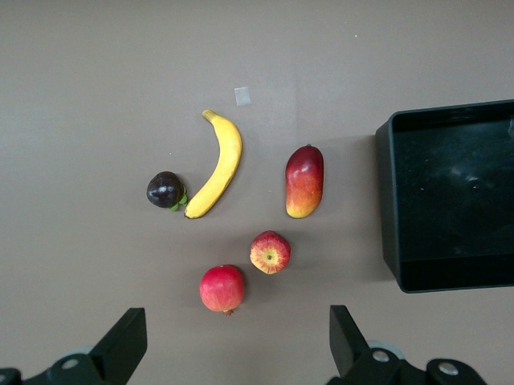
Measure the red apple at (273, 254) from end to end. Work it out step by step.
Real size ≈ 6.6 cm
Edges: (254, 240), (286, 264)
Size in the image = √((286 - 254)² + (264 - 240)²) = 40 px
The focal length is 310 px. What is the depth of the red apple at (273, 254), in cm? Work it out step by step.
Distance from the camera = focal length × real size / size in the image = 310 × 6.6 / 40 = 51.1 cm
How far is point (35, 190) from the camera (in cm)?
57.5
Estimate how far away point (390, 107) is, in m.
0.532
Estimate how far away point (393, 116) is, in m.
0.421
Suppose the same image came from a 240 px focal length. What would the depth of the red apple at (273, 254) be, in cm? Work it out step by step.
Distance from the camera = focal length × real size / size in the image = 240 × 6.6 / 40 = 39.6 cm
